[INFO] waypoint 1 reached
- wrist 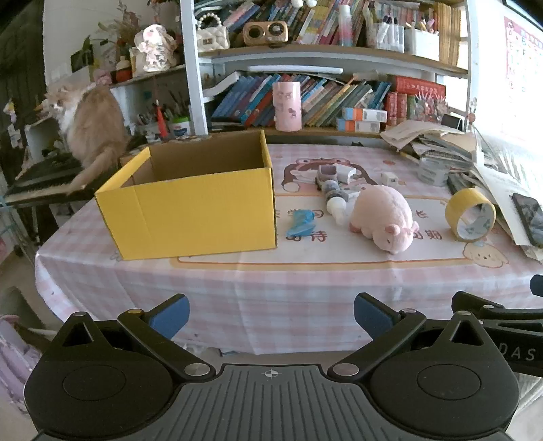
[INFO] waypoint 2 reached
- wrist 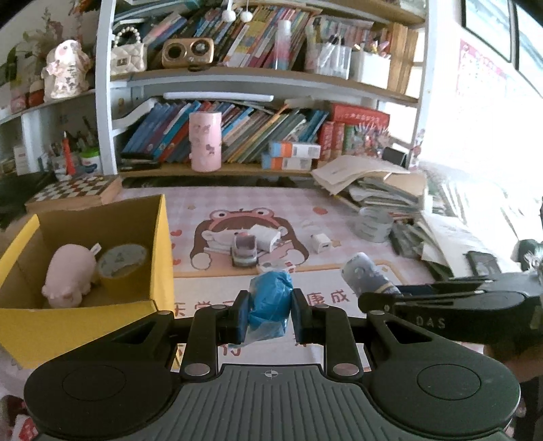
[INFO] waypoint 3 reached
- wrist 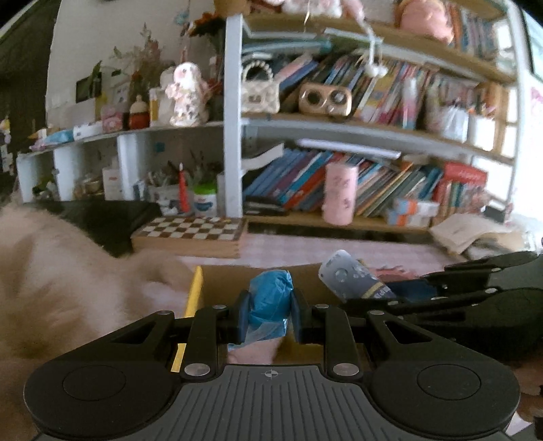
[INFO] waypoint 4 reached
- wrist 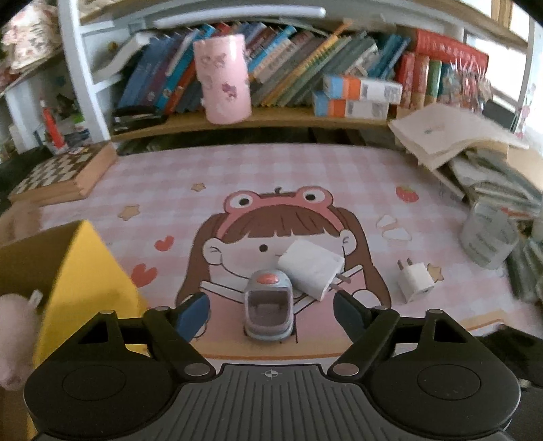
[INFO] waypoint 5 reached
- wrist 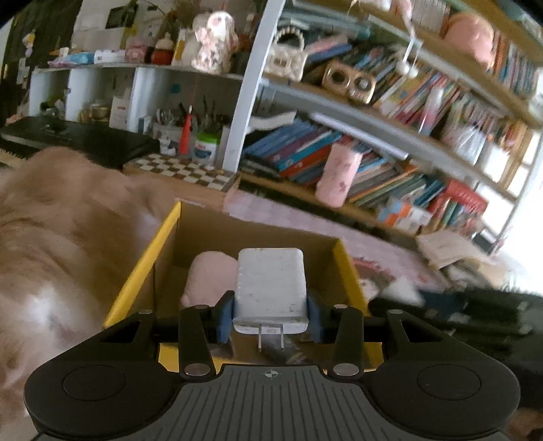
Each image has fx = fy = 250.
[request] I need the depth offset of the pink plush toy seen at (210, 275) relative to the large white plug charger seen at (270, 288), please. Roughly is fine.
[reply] around 7 in
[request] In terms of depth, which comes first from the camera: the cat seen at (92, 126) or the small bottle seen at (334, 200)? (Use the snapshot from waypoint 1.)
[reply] the small bottle
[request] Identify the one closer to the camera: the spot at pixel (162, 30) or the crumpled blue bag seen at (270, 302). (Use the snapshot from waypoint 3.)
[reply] the crumpled blue bag seen at (270, 302)
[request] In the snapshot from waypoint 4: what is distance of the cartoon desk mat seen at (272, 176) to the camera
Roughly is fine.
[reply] around 15 in
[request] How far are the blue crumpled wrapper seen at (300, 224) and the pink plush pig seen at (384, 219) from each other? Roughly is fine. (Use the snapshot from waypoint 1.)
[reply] around 5 in
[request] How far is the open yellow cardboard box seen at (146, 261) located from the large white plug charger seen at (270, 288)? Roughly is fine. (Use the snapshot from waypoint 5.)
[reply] around 6 in
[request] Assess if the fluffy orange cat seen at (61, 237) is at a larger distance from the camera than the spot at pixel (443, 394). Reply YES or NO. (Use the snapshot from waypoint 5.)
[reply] YES
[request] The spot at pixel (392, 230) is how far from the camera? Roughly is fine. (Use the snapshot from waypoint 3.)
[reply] around 28 in
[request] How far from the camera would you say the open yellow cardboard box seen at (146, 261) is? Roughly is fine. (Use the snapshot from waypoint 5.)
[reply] around 9 in
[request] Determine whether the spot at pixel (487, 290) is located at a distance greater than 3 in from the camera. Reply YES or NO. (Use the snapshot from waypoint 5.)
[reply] YES
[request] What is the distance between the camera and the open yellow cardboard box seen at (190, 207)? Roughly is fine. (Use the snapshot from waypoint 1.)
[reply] around 12 in
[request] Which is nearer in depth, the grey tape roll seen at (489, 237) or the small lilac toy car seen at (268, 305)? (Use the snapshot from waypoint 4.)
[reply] the small lilac toy car
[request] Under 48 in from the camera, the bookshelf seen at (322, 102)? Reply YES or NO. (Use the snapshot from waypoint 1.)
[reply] YES
